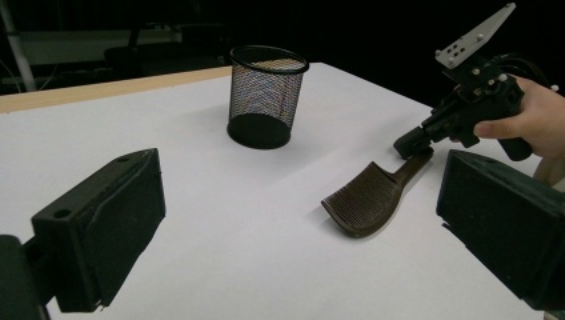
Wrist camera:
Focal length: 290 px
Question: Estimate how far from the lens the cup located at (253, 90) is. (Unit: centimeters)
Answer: I'd estimate 30.9 cm.

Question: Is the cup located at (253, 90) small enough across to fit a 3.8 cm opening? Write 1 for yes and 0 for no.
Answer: 0

